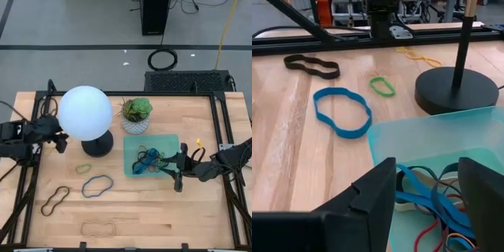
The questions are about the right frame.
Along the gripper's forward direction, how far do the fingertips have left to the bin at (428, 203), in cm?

~10.0 cm

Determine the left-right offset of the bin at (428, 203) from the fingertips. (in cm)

Right by 1.4 cm

